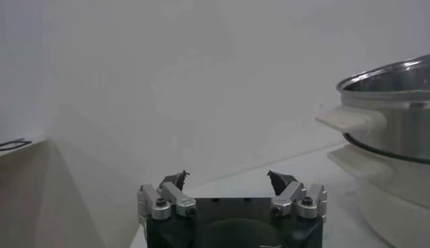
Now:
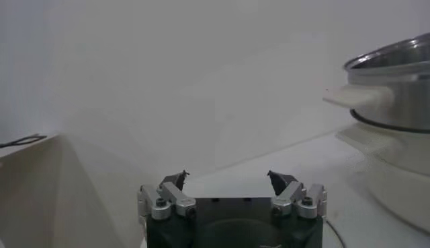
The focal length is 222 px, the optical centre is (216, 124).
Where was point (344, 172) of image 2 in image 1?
[335, 191]
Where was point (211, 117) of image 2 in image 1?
[204, 128]
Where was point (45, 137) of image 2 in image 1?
[30, 142]
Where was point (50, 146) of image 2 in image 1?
[37, 151]
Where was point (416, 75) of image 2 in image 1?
[408, 103]
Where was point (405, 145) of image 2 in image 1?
[396, 172]
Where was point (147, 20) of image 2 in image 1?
[143, 28]
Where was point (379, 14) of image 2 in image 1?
[374, 33]
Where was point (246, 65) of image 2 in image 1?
[242, 77]
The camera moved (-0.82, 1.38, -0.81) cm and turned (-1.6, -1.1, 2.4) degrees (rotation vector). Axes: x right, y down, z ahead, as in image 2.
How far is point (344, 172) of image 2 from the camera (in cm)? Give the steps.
Same point in image 1: (335, 191)
Lens distortion: small
With the camera's turn undone = (335, 191) rotated by (1.6, 1.1, -2.4) degrees = (342, 180)
Disparity in y = 180 - 172 = 8 px, too small to triangulate
Depth by eye ≈ 45.4 cm
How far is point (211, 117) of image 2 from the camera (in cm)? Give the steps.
Same point in image 1: (204, 128)
Lens distortion: small
With the camera's turn undone = (204, 128) rotated by (1.6, 1.1, -2.4) degrees = (208, 122)
Disparity in y = 122 - 117 = 5 px, too small to triangulate
Depth by eye ≈ 61.9 cm
